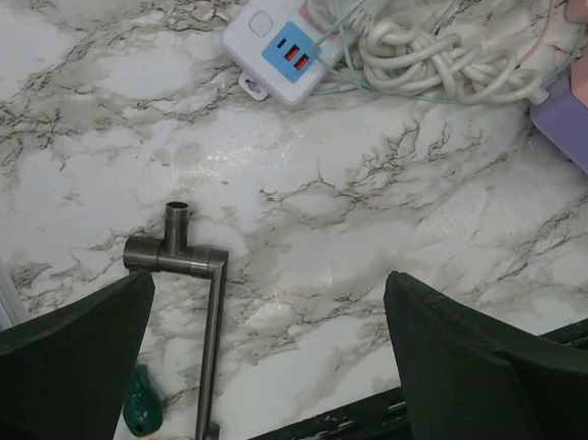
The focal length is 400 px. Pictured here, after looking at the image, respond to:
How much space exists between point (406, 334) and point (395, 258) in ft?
0.814

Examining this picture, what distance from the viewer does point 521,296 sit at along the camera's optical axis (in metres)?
0.370

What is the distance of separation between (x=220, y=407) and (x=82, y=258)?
0.629 feet

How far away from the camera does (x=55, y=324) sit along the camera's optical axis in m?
0.092

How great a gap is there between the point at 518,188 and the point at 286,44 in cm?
23.6

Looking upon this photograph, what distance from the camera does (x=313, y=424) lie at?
1.267ft

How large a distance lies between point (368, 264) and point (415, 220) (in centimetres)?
5.8

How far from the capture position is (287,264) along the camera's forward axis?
1.191 ft

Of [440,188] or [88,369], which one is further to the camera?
[440,188]

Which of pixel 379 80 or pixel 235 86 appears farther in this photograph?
pixel 235 86

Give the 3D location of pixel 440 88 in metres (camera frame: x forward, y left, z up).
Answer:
(0.345, -0.125, 0.112)

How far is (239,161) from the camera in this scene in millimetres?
351

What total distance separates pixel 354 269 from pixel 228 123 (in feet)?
0.560

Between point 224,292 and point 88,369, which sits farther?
point 224,292

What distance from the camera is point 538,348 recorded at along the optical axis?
0.077 meters

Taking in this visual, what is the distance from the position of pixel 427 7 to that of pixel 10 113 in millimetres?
368

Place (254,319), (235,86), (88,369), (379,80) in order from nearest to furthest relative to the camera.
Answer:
1. (88,369)
2. (379,80)
3. (235,86)
4. (254,319)

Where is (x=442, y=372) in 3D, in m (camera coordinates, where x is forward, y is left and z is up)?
(0.096, -0.036, -0.037)

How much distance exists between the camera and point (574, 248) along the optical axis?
36.5 cm

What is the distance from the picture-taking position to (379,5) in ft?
1.011

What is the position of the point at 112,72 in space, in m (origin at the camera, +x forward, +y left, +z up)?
(0.340, 0.155, 0.126)

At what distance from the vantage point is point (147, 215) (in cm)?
35.5

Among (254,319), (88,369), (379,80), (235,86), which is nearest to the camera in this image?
(88,369)
